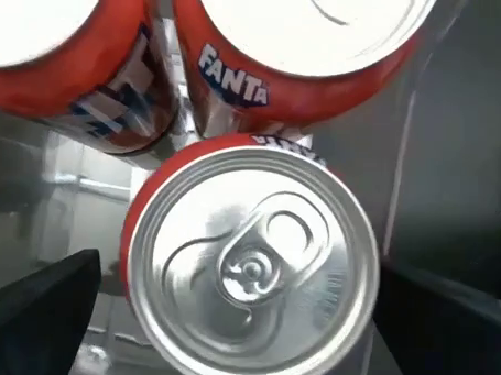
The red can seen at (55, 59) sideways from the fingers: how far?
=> 4.4 centimeters to the left.
